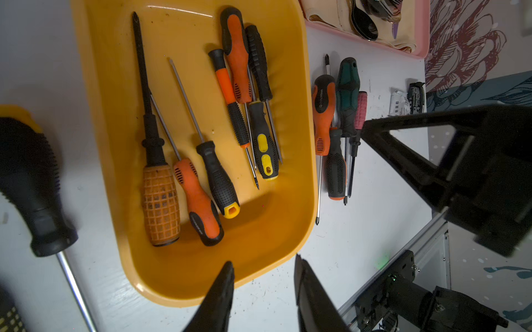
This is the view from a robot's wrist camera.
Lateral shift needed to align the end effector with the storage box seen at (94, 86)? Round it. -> Left by 0.09 m.
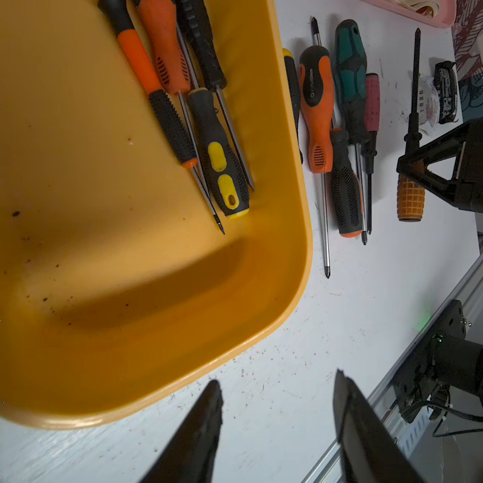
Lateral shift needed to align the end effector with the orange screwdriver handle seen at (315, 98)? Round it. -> Right by 0.03 m.
